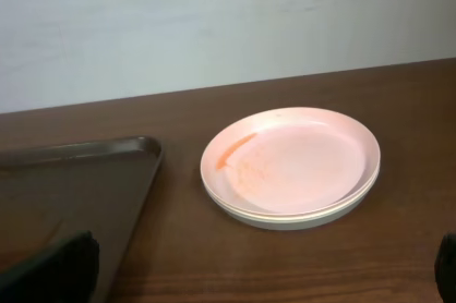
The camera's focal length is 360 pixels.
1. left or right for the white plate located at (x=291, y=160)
right
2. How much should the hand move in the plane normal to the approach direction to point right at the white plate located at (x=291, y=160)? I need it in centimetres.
right 2.8 cm, down 13.7 cm
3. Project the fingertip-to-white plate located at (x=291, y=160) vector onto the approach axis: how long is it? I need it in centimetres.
27.3 cm
